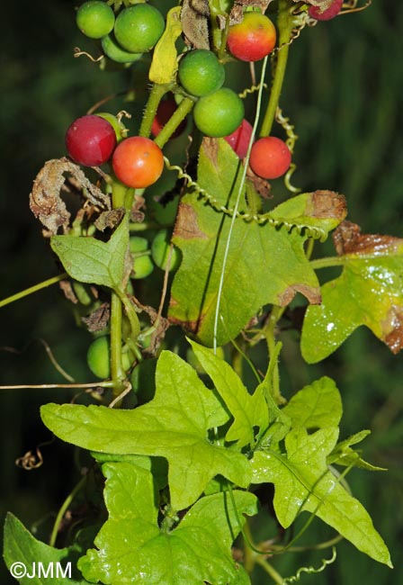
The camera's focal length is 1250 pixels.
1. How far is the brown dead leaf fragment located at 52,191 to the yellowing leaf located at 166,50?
3.0 cm.
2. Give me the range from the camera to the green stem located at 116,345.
20.8 cm.
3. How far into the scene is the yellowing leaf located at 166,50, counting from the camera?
19.8 cm.
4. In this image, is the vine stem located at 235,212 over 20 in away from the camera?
No.
